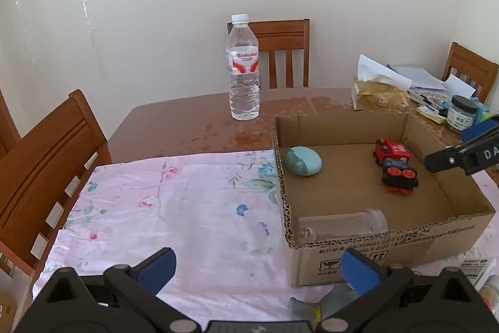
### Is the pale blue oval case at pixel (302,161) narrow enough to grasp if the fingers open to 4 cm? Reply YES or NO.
NO

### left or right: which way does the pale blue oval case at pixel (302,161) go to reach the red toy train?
right

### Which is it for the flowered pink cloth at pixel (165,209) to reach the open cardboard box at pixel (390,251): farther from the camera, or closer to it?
closer

